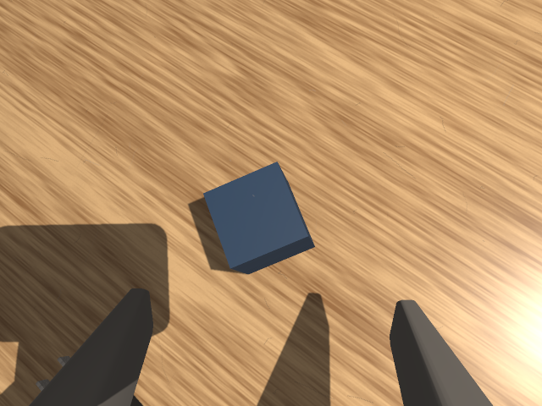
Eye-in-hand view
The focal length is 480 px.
Relative to the camera, pixel (506, 86) sits at a depth of 200 mm.
Between pixel (183, 400) and pixel (279, 23), the one lying at greater depth is pixel (279, 23).
distance from the block located at (258, 220) to pixel (279, 23) is roughly 104 mm
The camera depth at pixel (32, 173) is 230 mm.
The distance separating pixel (32, 173) and pixel (183, 400) is roughly 127 mm.
The nearer to the camera, of the block located at (258, 220) and pixel (14, 151), is the block located at (258, 220).
Pixel (506, 86) and pixel (14, 151) are 227 mm apart.
